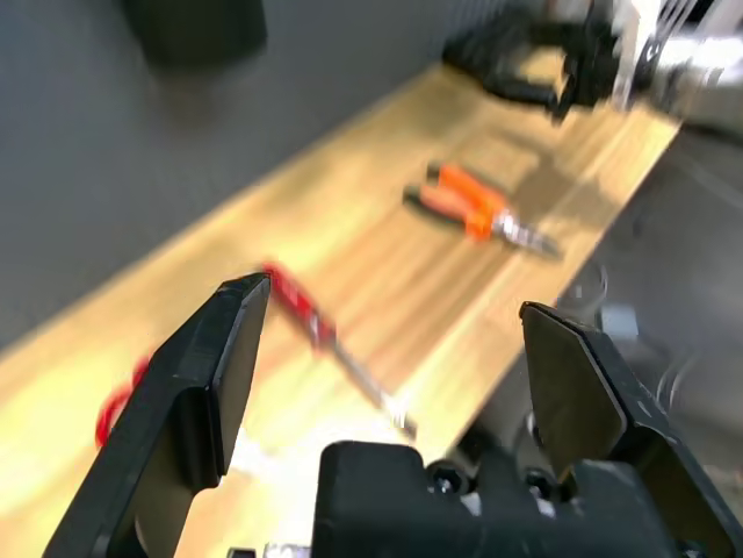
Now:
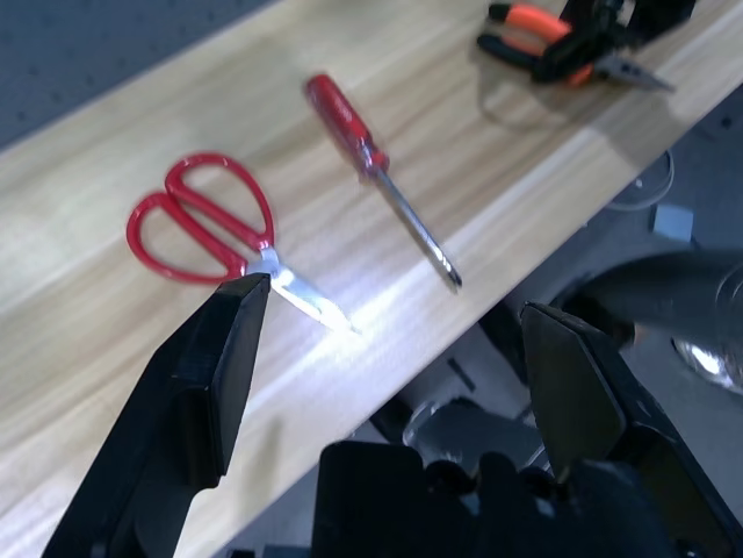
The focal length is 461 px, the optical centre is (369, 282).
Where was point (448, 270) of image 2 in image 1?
[403, 420]
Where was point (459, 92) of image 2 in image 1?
[388, 259]
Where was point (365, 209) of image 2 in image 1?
[318, 377]
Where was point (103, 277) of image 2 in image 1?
[71, 483]
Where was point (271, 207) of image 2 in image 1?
hidden
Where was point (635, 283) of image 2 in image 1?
hidden
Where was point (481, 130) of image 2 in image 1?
[412, 289]
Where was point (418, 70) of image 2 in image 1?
[351, 245]
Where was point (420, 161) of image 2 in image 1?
[364, 323]
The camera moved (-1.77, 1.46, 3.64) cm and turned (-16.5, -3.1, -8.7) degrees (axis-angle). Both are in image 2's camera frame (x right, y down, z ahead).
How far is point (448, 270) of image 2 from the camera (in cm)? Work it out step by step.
In image 1: (403, 420)
Lens distortion: small
Corrected for the turn = (403, 420) rotated by (16.5, 3.1, 8.7) degrees = (416, 289)
Parallax in x = 416 − 448 = -32 px
Pixels from centre = 416 − 369 = 47 px
Depth = (focal length × move right − pixels from centre × move ahead) ÷ parallax = (461 × (-1.77) − 47 × 3.64) ÷ (-32) = (-815.97 − 171.08) ÷ (-32) = -987.05 ÷ (-32) = 30.8 cm
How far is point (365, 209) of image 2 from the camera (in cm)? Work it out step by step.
In image 1: (318, 377)
Lens distortion: small
Corrected for the turn = (318, 377) rotated by (16.5, 3.1, 8.7) degrees = (340, 236)
Parallax in y = 236 − 209 = 27 px
Pixels from centre = 236 − 282 = -46 px
Depth = (focal length × move down − pixels from centre × move ahead) ÷ parallax = (461 × 1.46 − (-46) × 3.64) ÷ 27 = (673.06 − (-167.44)) ÷ 27 = 840.5 ÷ 27 = 31.1 cm
